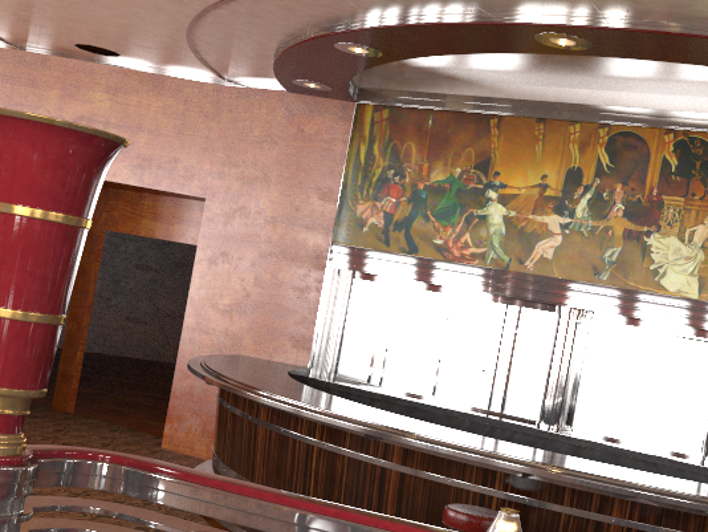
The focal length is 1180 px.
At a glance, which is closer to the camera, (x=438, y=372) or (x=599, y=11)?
(x=599, y=11)

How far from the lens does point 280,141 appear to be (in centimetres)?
1114

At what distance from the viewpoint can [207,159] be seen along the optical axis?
37.9 ft

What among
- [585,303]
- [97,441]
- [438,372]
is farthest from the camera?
[97,441]

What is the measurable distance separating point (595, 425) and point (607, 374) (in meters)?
0.43

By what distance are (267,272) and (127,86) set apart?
7.65 feet

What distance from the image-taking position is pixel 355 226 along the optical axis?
10908mm

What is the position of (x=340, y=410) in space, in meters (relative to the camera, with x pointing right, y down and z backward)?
(-0.09, 0.91, -7.36)

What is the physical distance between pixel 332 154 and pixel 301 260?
1.03 meters

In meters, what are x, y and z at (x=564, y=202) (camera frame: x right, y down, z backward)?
(1.77, -0.53, -9.81)

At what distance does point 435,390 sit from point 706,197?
2951 mm

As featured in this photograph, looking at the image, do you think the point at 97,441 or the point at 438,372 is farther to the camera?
the point at 97,441

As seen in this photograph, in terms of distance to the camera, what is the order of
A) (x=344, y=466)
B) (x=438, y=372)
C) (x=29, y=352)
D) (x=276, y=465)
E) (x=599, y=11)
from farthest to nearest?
(x=438, y=372)
(x=276, y=465)
(x=344, y=466)
(x=599, y=11)
(x=29, y=352)

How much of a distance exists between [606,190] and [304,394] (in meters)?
3.26

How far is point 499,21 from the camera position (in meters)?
7.14

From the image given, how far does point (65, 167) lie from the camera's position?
2642mm

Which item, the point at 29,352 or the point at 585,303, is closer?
the point at 29,352

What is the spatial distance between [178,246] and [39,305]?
64.7 feet

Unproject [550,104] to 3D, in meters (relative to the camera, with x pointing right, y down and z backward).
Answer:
(1.66, -1.36, -9.91)

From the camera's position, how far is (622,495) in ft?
20.8

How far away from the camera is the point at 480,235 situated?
1020 centimetres

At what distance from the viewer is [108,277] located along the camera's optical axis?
21.6 meters

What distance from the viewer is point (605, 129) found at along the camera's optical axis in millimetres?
9698
